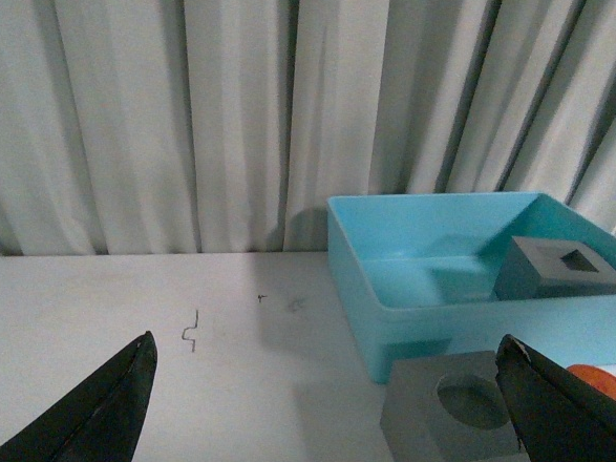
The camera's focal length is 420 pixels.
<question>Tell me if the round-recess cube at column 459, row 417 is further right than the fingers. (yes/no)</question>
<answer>Yes</answer>
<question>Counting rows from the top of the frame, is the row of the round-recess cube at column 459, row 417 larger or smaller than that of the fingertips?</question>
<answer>The row number is larger for the round-recess cube at column 459, row 417.</answer>
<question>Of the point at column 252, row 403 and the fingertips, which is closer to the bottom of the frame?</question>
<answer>The point at column 252, row 403 is closer to the bottom edge than the fingertips.</answer>
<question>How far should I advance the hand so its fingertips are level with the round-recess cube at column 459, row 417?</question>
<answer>The axial distance from the jaws to the round-recess cube at column 459, row 417 is 126 millimeters.</answer>
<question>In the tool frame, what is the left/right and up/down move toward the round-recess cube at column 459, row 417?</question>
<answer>The sideways and vertical offset from the gripper's axis to the round-recess cube at column 459, row 417 is 122 millimeters right and 189 millimeters down.</answer>
